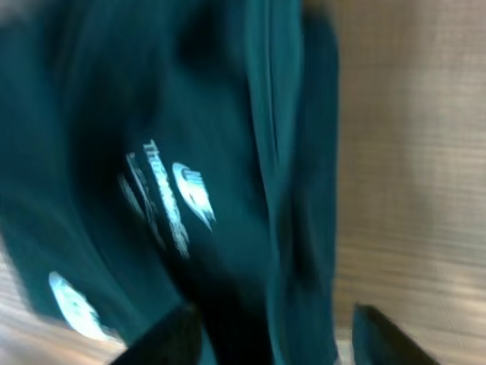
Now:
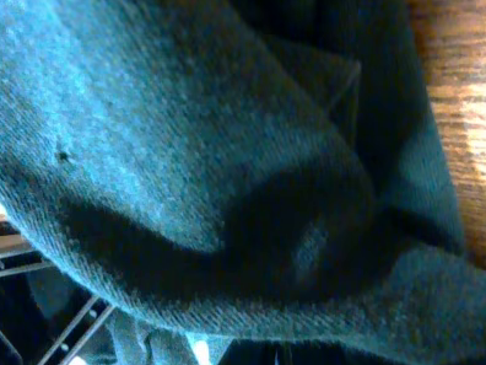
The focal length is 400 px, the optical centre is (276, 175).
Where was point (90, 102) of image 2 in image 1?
out of view
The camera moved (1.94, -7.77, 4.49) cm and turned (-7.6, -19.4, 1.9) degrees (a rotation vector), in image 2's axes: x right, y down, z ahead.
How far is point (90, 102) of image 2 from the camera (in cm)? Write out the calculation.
In image 1: out of view, so can't triangulate
Estimated depth ≈ 6.1 cm
